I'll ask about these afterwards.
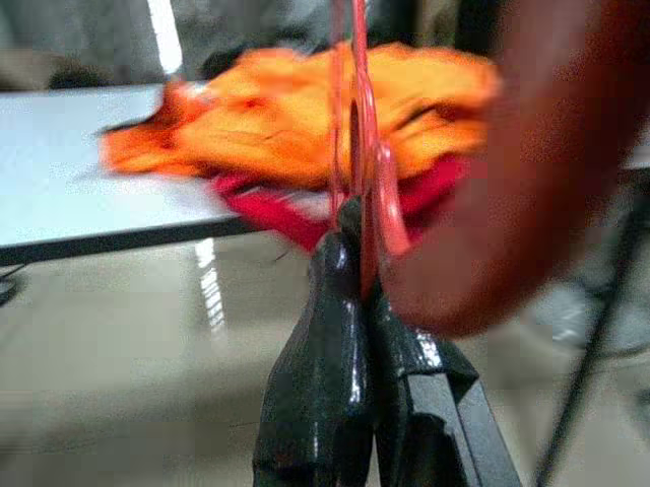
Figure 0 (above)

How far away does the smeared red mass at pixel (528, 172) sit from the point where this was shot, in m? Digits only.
0.062
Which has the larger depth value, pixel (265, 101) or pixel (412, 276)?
pixel (265, 101)
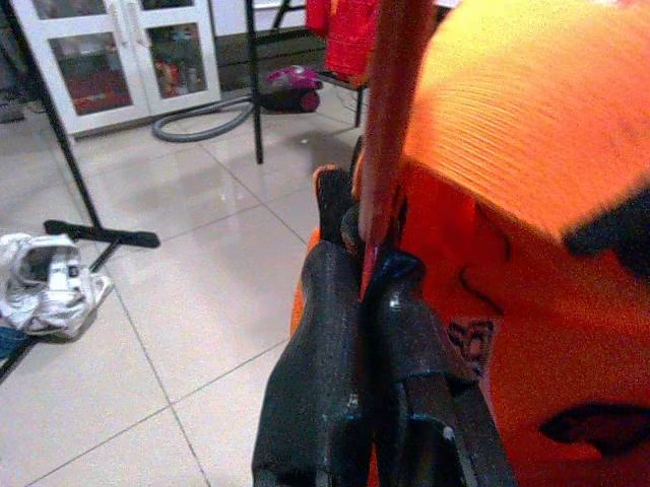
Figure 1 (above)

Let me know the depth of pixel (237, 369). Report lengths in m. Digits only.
0.933
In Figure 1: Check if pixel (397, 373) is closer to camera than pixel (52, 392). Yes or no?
Yes
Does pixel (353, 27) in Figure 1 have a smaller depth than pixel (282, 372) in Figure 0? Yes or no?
No
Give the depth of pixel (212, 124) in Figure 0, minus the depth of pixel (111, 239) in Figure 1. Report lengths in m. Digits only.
-0.770
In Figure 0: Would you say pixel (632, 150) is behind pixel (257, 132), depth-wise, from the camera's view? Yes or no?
No
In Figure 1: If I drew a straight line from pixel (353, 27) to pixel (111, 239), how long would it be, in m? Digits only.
0.883
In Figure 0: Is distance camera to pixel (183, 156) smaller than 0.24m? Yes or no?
No
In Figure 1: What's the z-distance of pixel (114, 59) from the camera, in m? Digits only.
1.558
